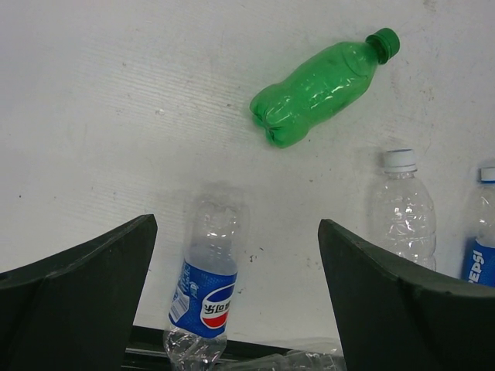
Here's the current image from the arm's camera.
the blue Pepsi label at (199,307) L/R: Left
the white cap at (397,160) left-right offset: Right 0.167 m
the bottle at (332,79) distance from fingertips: 0.193 m
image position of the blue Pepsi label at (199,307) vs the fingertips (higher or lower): Lower
